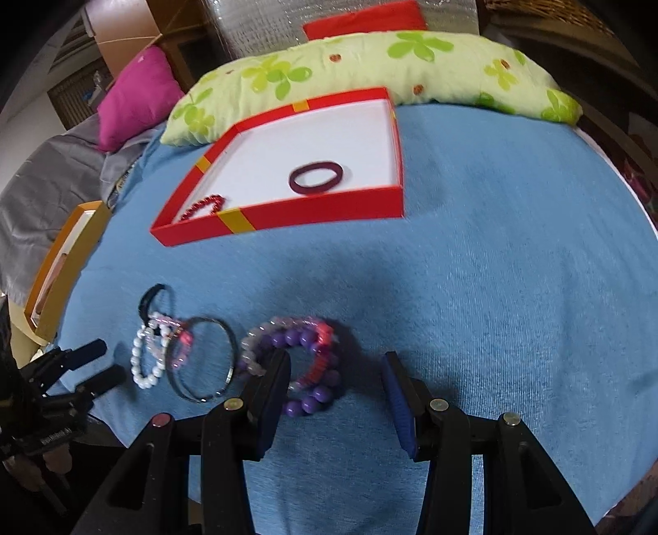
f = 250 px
The spot at 224,271 and the spot at 493,331: which one is nearer to the camera?
Answer:
The spot at 493,331.
Who's farther from the camera here, the spot at 392,407 or the spot at 222,102?
Answer:
The spot at 222,102.
What's the 3D distance the spot at 493,331 to the spot at 392,407?
Answer:
8cm.
How far are the spot at 224,271 and the spot at 386,452 from each other?
Answer:
18cm.
What distance is there between the spot at 222,102 and the spot at 510,173?
Answer:
48cm.
Is the camera closer to the spot at 538,260 than to the spot at 510,173?
Answer:
Yes.
Range to the spot at 386,452?
Answer:
11cm.
